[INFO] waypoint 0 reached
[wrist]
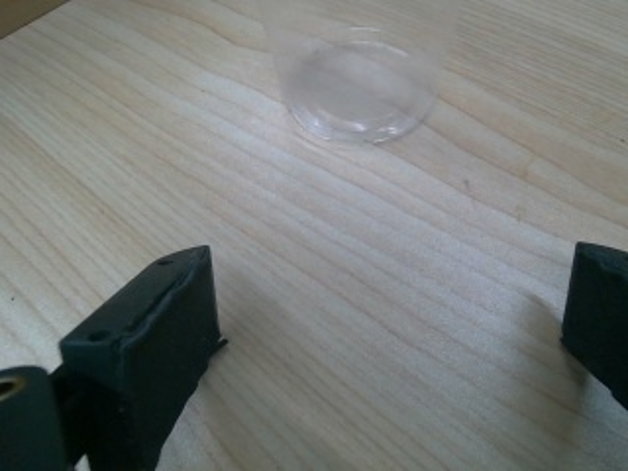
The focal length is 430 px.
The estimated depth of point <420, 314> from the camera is 100 millimeters.
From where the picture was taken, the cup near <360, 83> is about 129 millimeters away.
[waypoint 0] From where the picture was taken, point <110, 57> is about 154 millimeters away.
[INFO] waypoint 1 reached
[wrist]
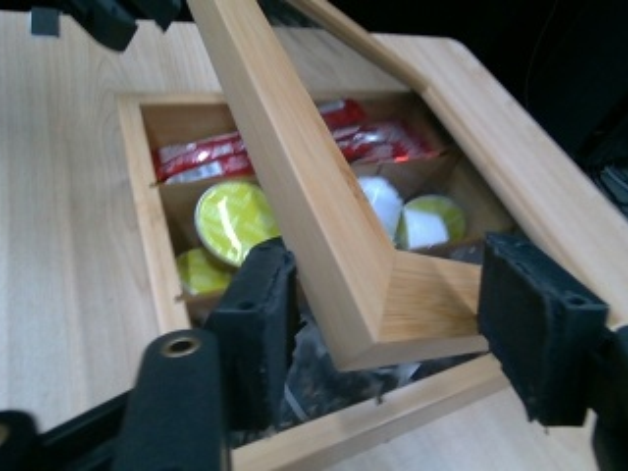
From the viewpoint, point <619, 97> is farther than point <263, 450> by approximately 1149 millimeters.
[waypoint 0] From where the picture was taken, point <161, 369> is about 66 millimeters away.
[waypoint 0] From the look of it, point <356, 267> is 108 millimeters from the camera.
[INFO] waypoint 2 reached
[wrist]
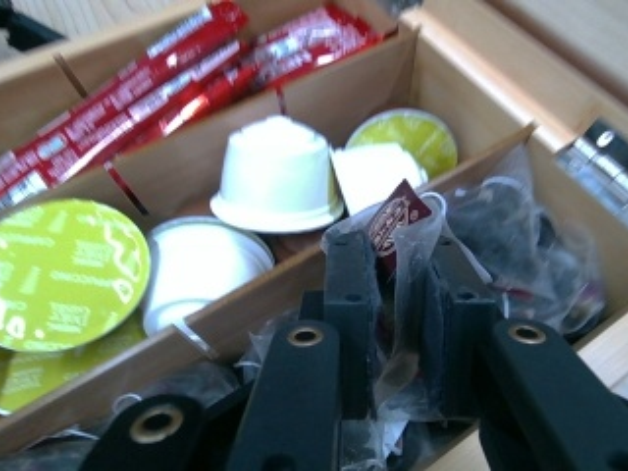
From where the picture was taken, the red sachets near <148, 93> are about 190 millimeters away.
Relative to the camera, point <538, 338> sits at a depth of 65 millimeters.
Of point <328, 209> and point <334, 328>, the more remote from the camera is point <328, 209>.
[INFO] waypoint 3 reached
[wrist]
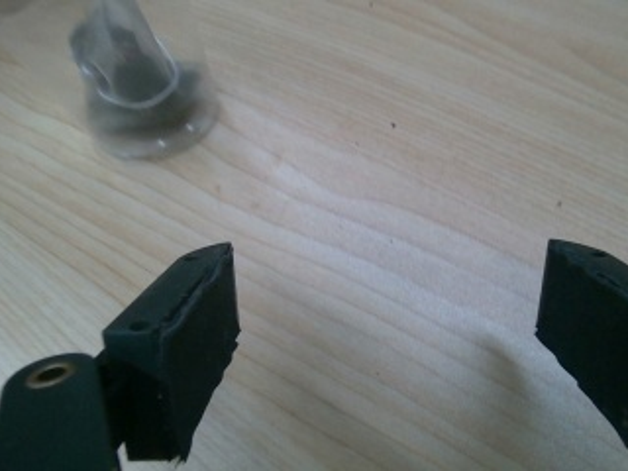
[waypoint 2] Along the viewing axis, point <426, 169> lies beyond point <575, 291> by 43 millimeters.
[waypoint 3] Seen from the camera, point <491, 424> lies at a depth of 102 millimeters.
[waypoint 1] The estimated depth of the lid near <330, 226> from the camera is 97 millimeters.
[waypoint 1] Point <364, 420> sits 176 millimeters from the camera.
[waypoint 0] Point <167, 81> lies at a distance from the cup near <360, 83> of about 65 millimeters.
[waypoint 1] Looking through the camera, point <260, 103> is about 125 millimeters away.
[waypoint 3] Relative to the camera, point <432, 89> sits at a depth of 165 millimeters.
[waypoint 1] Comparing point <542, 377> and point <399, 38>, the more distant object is point <399, 38>.
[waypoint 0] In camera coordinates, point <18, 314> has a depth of 110 millimeters.
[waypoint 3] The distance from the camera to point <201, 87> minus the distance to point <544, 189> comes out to 31 millimeters.
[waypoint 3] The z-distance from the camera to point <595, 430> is 98 millimeters.
